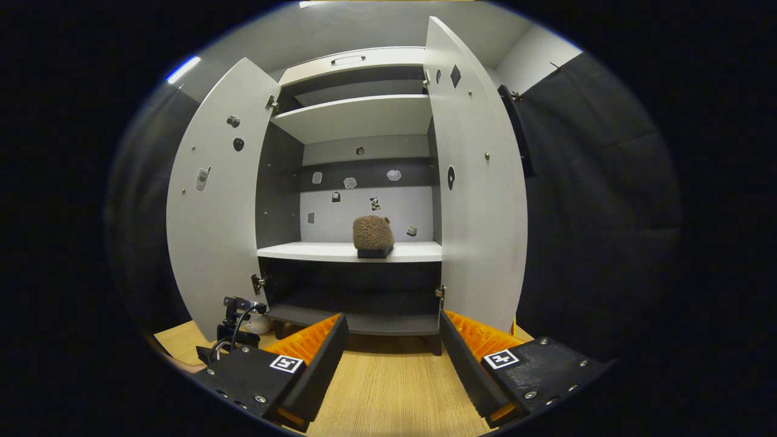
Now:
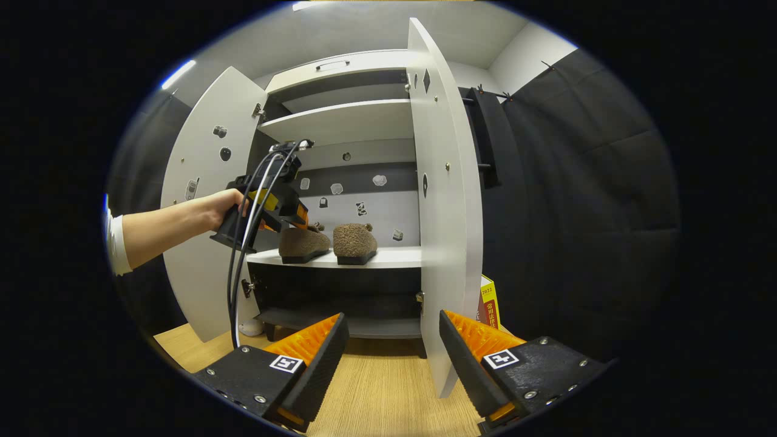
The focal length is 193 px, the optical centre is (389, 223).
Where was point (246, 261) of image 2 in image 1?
[257, 255]
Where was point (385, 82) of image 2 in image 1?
[401, 78]
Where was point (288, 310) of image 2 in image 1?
[297, 307]
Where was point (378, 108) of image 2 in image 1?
[396, 102]
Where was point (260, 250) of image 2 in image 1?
[271, 245]
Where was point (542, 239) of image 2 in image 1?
[552, 237]
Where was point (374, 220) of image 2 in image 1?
[389, 214]
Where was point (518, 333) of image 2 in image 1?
[530, 331]
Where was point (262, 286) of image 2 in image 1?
[272, 282]
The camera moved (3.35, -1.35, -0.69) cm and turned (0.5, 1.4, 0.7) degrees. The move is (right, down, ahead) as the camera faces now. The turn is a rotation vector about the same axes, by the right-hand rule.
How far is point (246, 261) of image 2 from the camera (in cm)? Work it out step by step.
In image 1: (257, 255)
Lens distortion: too large to triangulate
Depth by eye: about 42.3 cm
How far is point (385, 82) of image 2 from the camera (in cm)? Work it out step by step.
In image 1: (401, 78)
Lens distortion: too large to triangulate
Depth by eye: about 48.9 cm
